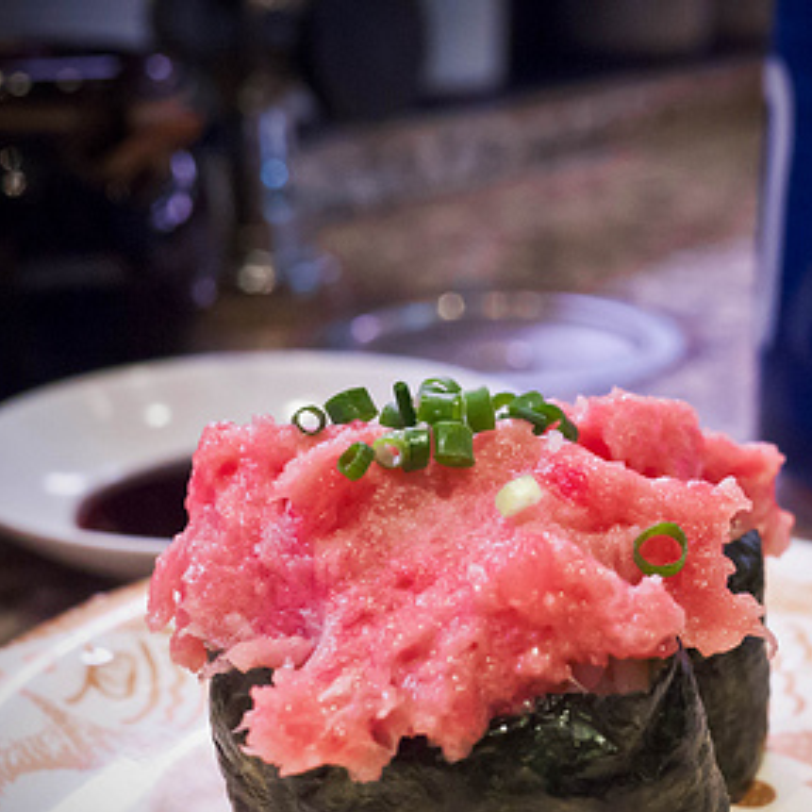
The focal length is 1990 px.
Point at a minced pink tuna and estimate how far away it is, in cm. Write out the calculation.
Pixel: (434, 584)
Endpoints: (151, 606), (779, 533)
Size in pixels = √((779 − 151)² + (606 − 533)²) = 632 px
True size ≈ 5.7 cm
Distance = focal length × true size ÷ size in pixels = 1990 × 5.7 ÷ 632 = 17.9 cm
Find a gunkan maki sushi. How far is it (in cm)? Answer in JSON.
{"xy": [456, 669], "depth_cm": 17.1}
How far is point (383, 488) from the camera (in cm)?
18.5
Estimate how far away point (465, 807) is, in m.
0.18
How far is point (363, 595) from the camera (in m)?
0.18
